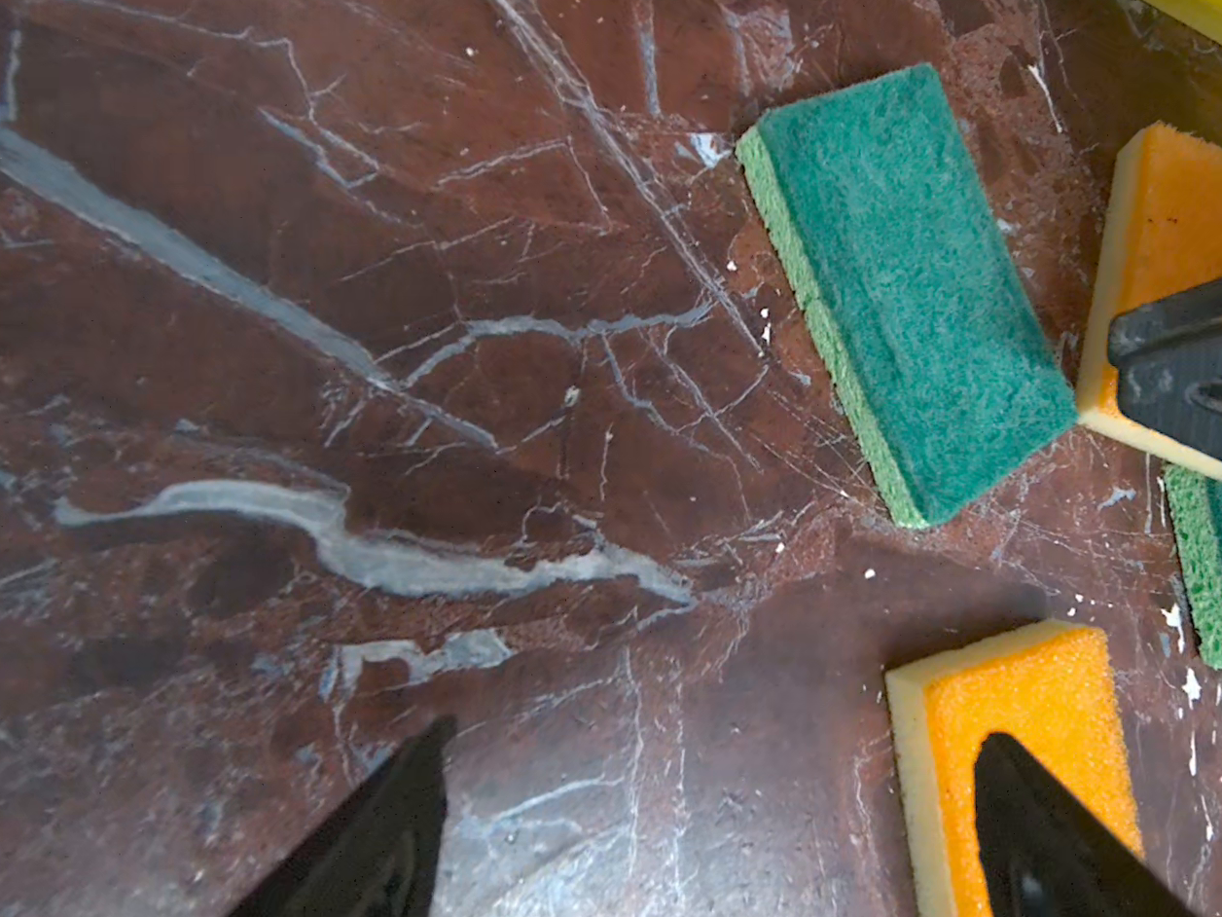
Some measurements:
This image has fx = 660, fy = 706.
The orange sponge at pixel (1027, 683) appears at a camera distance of 18.5 centimeters.
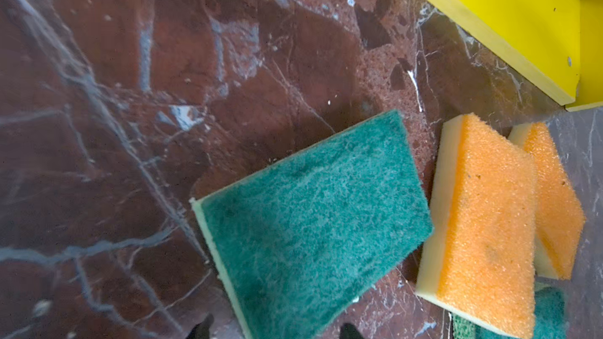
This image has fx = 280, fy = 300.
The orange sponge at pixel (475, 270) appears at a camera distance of 16.4 centimeters.
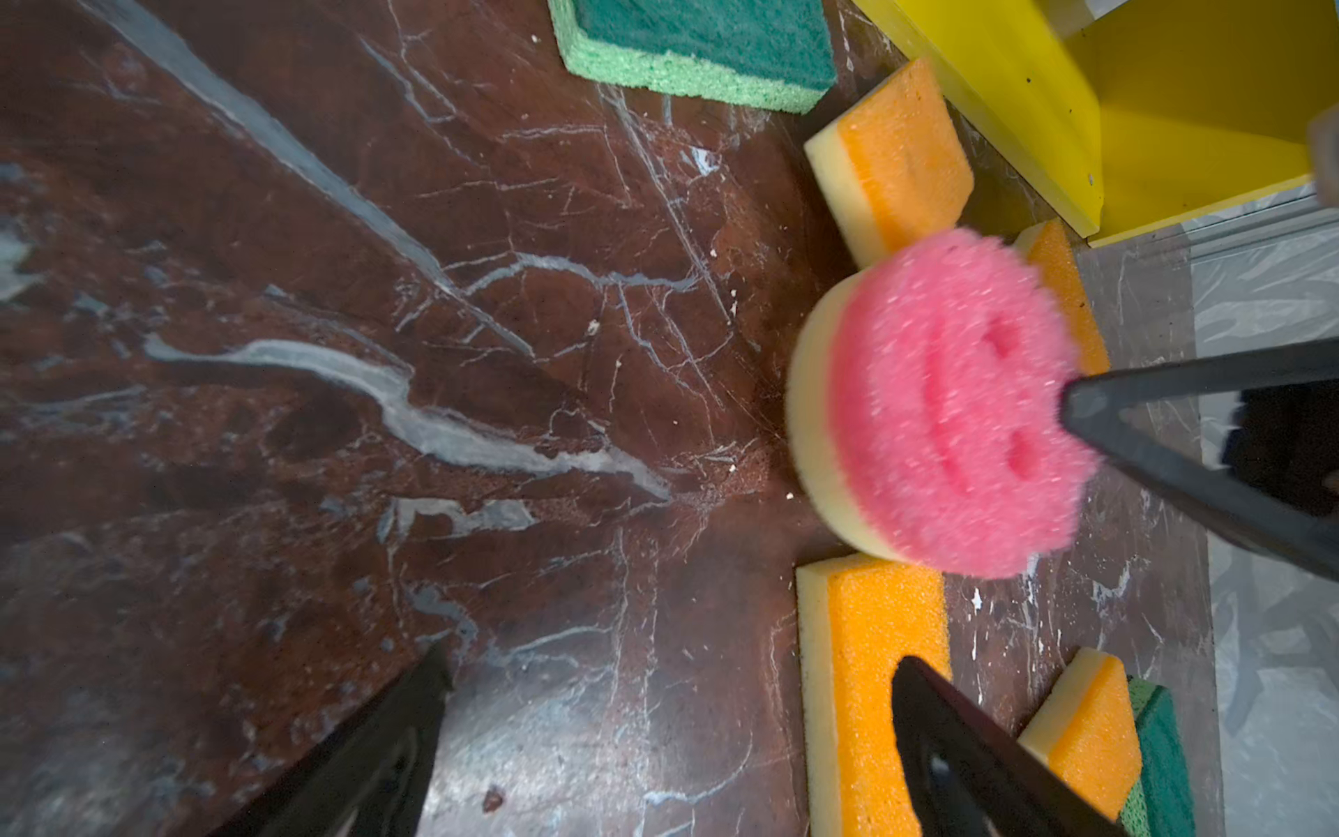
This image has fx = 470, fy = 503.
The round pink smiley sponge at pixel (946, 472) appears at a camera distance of 13.8 centimeters.
